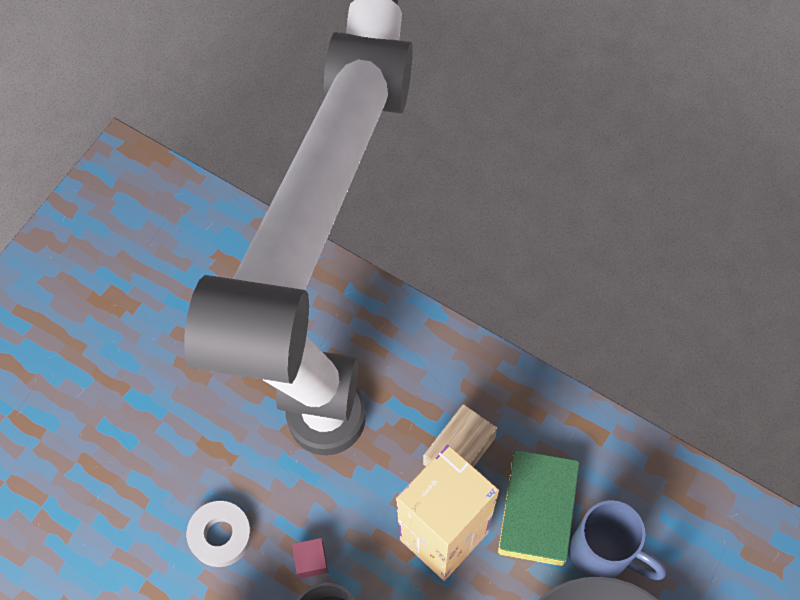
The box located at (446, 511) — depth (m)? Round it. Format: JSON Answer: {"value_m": 1.1}
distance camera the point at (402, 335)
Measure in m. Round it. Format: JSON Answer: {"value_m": 1.4}
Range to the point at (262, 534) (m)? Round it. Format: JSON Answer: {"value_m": 1.3}
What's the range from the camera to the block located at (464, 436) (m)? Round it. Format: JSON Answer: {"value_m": 1.3}
